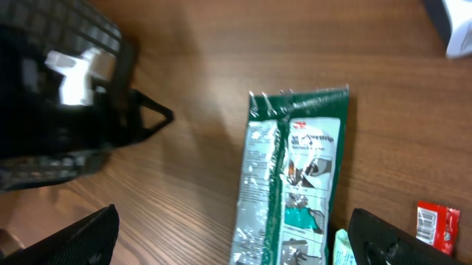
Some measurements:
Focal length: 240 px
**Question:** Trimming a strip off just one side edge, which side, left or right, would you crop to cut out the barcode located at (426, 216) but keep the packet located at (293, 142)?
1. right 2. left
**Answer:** 1.

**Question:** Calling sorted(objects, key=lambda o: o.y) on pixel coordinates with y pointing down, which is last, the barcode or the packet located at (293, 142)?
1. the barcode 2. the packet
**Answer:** 1.

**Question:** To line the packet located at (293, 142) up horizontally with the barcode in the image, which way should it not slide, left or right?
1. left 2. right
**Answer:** 1.

